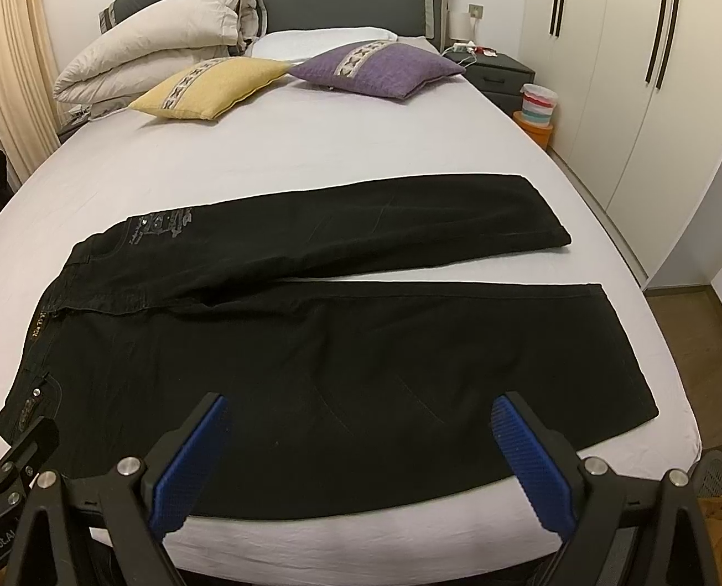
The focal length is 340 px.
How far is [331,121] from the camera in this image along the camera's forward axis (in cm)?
73.5

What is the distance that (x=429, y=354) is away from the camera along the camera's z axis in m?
0.306

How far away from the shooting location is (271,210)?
0.458 m

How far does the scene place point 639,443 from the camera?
0.752ft

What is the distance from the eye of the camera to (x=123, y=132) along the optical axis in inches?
37.64

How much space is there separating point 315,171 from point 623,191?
1349 millimetres

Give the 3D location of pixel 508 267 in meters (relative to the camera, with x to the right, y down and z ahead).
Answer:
(0.180, -0.032, 0.389)

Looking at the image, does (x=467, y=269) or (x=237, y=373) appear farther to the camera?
(x=467, y=269)

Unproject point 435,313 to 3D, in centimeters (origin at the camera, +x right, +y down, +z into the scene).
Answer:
(7.5, 2.0, 33.5)

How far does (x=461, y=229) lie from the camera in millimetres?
401

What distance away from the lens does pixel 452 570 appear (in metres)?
0.187

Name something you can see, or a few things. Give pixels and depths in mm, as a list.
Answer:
- striped bin (538, 106): 1383 mm
- nightstand (488, 65): 1450 mm

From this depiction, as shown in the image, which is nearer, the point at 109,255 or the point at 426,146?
the point at 109,255

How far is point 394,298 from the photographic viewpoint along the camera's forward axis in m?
0.348

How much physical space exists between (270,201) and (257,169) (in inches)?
6.47

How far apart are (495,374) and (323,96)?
3.041ft

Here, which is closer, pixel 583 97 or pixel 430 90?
pixel 430 90

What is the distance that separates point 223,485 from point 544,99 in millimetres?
1905
